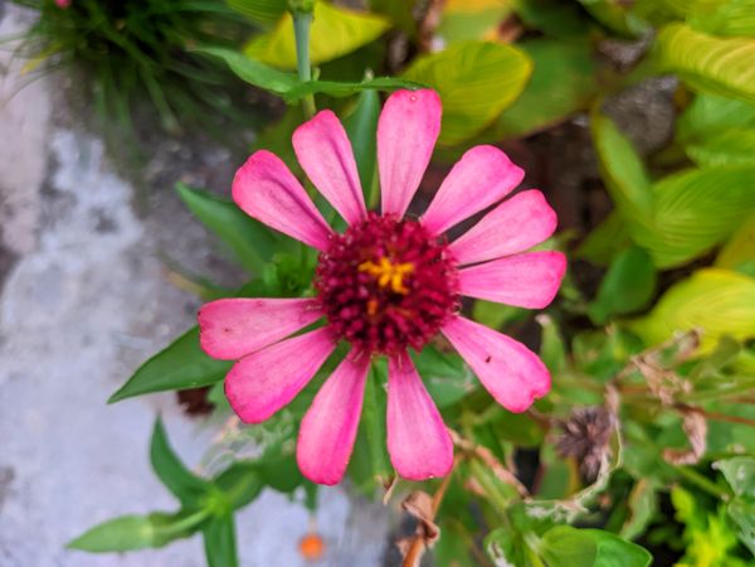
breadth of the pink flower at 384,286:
2 inches
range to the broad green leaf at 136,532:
8 inches
